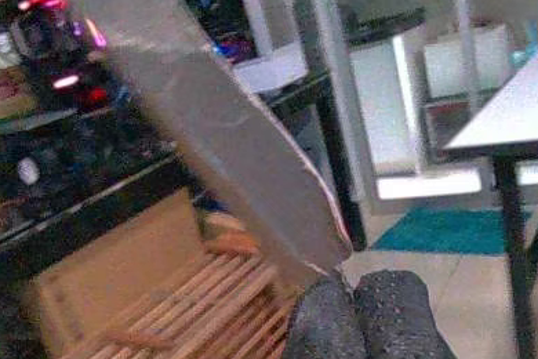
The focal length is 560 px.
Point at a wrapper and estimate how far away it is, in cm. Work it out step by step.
Position in the image: (195, 112)
Edge pixels: (149, 116), (218, 57)
Size in the image = √((218 - 149)² + (116 - 57)²) = 91 px
Real size ≈ 1.7 cm
Distance = focal length × real size / size in the image = 560 × 1.7 / 91 = 10.5 cm
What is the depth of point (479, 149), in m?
0.70
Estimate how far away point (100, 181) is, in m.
1.16
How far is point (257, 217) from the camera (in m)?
0.11
